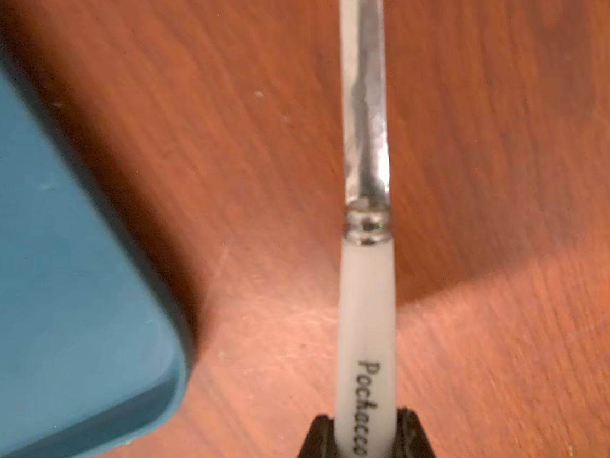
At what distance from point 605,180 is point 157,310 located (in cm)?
13.4

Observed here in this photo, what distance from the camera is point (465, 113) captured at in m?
0.094

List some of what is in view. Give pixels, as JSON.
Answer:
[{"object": "spoon", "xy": [368, 337]}]

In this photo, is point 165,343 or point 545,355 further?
point 165,343

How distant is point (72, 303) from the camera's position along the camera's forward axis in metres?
0.138

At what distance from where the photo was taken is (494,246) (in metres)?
0.103

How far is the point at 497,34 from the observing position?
86 millimetres

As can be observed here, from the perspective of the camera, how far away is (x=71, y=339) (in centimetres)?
14.3

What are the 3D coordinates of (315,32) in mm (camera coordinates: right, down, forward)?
(3, -47, 96)

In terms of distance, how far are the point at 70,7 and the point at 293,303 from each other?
0.096 m

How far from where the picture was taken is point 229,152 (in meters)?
0.112

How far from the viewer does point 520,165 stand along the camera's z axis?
0.094 meters

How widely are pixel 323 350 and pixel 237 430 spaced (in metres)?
0.049

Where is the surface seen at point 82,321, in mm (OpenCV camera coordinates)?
(-73, 29, 140)

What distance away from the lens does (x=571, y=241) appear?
97 mm

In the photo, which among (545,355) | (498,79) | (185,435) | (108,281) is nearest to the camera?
(498,79)

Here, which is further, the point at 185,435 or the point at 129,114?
the point at 185,435

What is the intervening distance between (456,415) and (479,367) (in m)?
0.021
